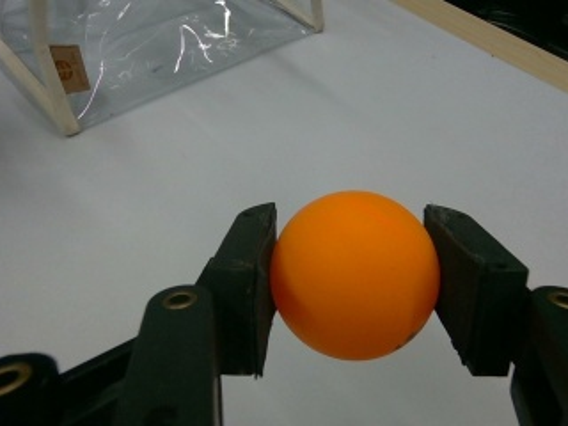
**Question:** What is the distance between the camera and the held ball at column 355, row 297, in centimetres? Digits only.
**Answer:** 7.1

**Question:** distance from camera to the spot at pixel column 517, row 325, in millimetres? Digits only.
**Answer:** 68

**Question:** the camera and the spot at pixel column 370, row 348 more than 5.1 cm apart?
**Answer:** Yes

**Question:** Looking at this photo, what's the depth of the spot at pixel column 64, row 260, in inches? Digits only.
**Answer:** 9.0

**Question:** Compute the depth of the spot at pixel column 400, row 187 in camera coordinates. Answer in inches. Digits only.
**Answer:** 10.2

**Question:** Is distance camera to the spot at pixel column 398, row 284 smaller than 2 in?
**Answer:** No

